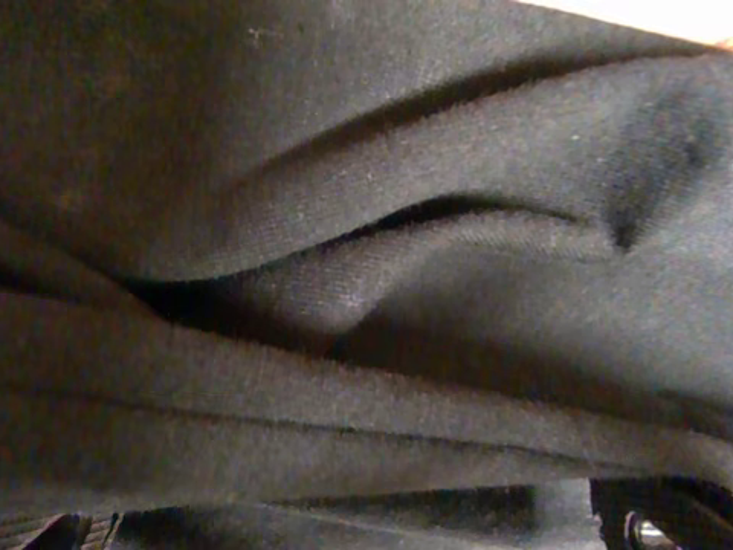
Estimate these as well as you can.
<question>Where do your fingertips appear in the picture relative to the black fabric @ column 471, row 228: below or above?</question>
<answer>Below</answer>
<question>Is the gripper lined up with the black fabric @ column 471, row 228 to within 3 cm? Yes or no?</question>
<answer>No</answer>
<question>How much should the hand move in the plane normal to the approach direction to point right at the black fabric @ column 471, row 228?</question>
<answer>2.1 cm to the right; 4.0 cm up</answer>
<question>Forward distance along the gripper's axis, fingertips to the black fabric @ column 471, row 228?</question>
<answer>Around 1.5 cm</answer>
